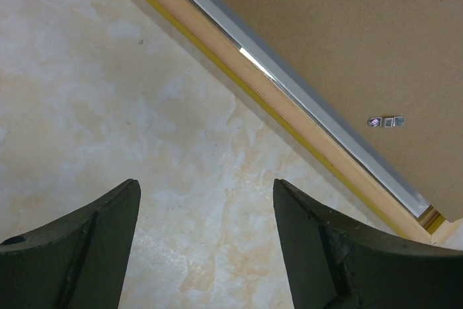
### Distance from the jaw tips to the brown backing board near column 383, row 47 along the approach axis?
10.1 centimetres

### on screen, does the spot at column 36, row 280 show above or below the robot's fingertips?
Below

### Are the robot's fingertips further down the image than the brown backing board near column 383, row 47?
Yes

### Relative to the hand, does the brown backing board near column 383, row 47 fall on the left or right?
Right

